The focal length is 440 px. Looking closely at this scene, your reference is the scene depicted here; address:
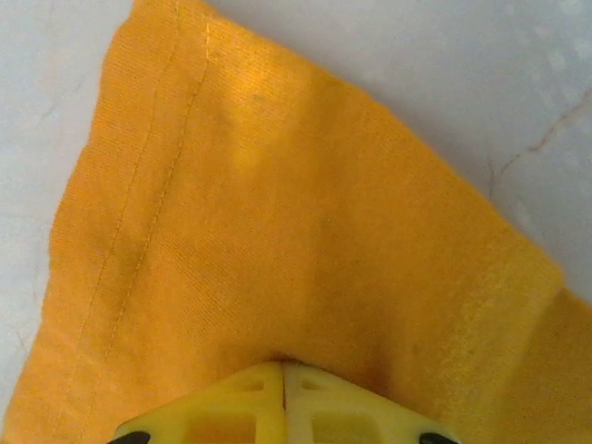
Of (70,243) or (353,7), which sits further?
(70,243)

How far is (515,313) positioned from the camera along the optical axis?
0.295ft

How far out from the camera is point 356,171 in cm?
9.0

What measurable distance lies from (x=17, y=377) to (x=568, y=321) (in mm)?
139

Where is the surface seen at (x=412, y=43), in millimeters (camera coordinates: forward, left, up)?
(75, -20, 30)

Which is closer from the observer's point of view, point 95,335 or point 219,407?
point 219,407

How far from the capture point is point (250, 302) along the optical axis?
0.10 m

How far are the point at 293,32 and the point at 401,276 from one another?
5.3 centimetres

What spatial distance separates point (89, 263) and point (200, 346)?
0.03 m

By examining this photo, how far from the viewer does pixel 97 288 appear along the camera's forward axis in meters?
0.10

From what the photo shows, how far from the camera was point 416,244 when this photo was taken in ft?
0.30

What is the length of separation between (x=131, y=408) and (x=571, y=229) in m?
0.10

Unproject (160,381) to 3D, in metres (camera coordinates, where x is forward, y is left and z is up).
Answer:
(0.103, 0.032, -0.038)

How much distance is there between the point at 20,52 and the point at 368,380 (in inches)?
4.24

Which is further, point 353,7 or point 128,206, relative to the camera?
point 128,206

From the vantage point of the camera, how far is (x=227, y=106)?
91 mm

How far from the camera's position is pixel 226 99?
0.09 m

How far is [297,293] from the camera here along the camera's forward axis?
95mm

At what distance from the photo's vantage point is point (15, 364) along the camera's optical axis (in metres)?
0.12

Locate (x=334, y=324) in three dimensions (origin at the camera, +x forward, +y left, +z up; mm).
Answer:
(96, -8, -23)
